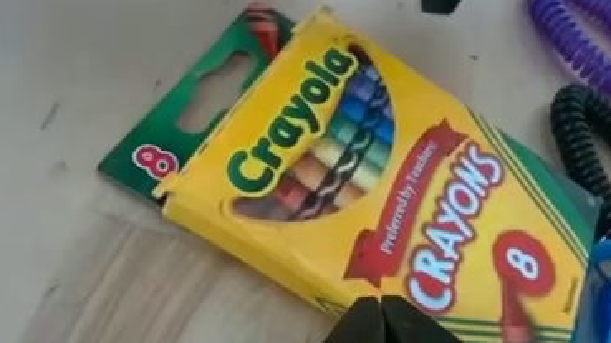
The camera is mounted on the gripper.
Which is nearer in depth, pixel (403, 206) or pixel (406, 305)?
1) pixel (406, 305) 2) pixel (403, 206)
=> 1
Looking from the camera, how much further away is pixel (85, 10) than pixel (60, 217)?
1) 93 mm 2) 51 mm 3) 27 mm 4) 15 mm
=> 3
Along the viewing direction, how far away is pixel (396, 189)?
1) 127 mm 2) 315 mm 3) 80 mm 4) 200 mm
=> 1
What's the range from the camera to pixel (181, 63)?
1) 84 mm 2) 141 mm
=> 2
What is the distance between the camera and pixel (520, 226)?
1) 89 mm 2) 300 mm 3) 133 mm 4) 200 mm
=> 3
Measure pixel (60, 217) to pixel (85, 10), straight line.
1) 39 mm 2) 82 mm 3) 120 mm 4) 57 mm
=> 4
How much distance lies between pixel (403, 206) and pixel (520, 226), point to point?
1) 50 mm 2) 33 mm
=> 2
